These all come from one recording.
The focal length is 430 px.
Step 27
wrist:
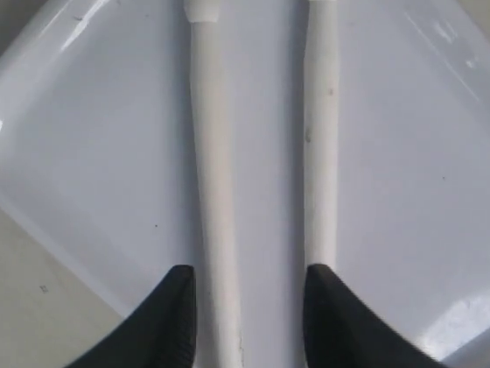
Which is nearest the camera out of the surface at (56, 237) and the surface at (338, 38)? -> The surface at (338, 38)
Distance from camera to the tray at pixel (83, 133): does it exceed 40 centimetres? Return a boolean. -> False
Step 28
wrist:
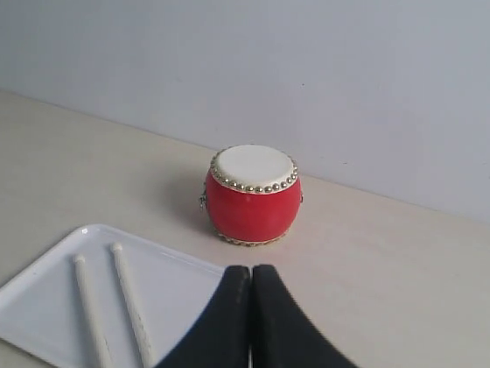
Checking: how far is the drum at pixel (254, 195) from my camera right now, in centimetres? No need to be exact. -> ~54 centimetres
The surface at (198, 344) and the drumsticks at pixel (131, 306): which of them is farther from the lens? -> The drumsticks at pixel (131, 306)
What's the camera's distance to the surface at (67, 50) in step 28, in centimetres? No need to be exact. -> ~84 centimetres
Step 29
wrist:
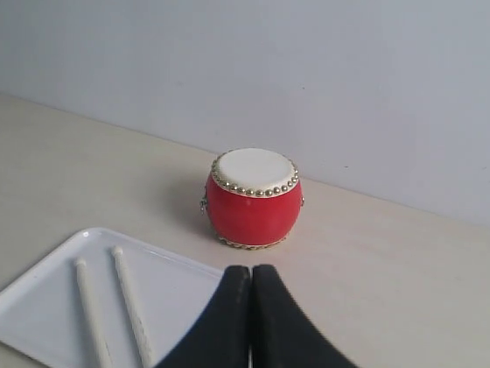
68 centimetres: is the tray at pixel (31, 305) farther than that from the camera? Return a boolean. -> False
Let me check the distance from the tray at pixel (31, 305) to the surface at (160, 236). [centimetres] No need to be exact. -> ~18 centimetres
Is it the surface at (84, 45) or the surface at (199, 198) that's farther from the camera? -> The surface at (84, 45)
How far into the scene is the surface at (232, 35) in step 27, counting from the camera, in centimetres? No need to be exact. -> ~18 centimetres
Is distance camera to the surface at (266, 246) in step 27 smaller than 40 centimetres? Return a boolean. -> True
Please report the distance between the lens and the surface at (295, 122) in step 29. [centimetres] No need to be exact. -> ~71 centimetres
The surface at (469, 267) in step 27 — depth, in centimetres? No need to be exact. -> ~20 centimetres
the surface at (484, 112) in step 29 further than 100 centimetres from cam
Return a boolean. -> False
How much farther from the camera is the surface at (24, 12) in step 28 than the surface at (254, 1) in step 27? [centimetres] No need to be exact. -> 66 centimetres
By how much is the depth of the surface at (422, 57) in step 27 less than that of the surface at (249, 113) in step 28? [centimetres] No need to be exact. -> 56 centimetres
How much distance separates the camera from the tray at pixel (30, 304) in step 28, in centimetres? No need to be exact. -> ~49 centimetres
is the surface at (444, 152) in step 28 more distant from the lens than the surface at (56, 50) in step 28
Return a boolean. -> False
